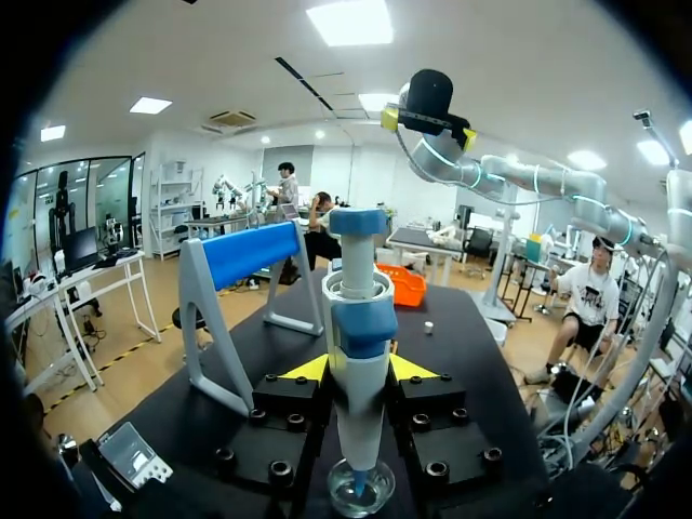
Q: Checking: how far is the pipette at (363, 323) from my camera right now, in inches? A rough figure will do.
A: 3 in.
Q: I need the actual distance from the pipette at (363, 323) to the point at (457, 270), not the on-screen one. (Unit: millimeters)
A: 4569 mm.
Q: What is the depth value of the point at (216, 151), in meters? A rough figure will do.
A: 4.17 m.
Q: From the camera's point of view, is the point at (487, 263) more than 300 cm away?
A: Yes.
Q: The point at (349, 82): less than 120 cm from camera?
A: No.
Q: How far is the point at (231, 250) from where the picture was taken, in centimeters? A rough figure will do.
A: 29 cm.
